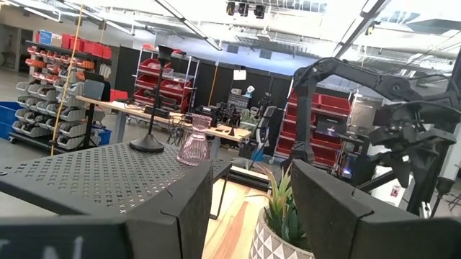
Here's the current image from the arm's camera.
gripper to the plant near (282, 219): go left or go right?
Right.
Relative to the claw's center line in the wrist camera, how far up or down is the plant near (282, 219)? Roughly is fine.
Down 14 cm.
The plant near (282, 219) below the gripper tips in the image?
Yes.
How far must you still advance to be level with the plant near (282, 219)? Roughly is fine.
14 cm.
